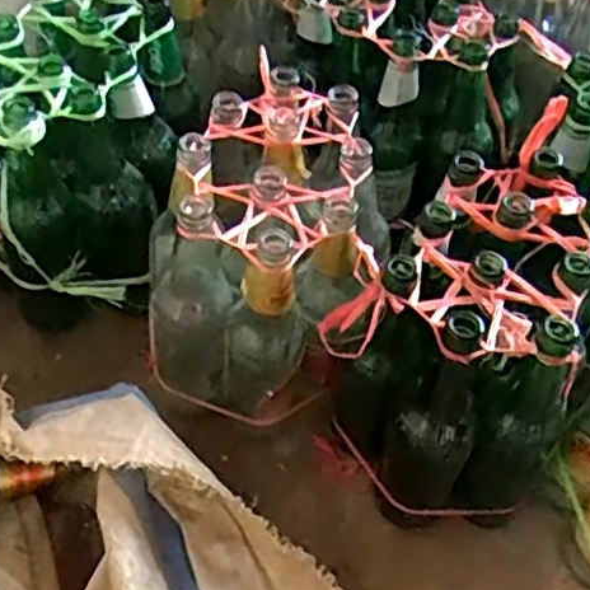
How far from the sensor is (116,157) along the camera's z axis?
764 mm

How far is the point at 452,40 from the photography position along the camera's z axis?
0.808 m

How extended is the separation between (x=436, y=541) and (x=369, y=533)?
0.211 feet

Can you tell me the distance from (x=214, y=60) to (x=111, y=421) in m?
0.520

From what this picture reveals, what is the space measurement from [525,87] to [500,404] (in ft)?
1.692

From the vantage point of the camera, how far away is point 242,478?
2.502 feet

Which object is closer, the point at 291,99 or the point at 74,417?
the point at 74,417

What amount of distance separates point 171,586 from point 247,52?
584 millimetres

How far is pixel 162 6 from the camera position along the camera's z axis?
30.51 inches

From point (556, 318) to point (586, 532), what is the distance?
22.0 cm

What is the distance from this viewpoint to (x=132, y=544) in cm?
59.9

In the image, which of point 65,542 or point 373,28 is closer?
point 65,542

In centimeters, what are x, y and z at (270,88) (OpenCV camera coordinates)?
(-2.3, -19.4, 73.2)

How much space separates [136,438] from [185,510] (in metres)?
0.083

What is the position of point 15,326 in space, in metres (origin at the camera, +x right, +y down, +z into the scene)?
(-0.303, 0.034, 0.864)

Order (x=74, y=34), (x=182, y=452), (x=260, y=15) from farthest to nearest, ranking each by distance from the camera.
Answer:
(x=260, y=15) > (x=74, y=34) > (x=182, y=452)

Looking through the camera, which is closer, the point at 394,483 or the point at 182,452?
the point at 182,452

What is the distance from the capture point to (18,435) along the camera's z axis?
626 mm

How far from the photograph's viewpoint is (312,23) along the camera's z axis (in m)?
0.868

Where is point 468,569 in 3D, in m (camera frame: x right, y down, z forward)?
(0.161, 0.253, 0.732)

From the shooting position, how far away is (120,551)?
0.588 meters

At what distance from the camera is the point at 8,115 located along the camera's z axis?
2.242 ft

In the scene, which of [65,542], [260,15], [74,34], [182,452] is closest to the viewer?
[182,452]
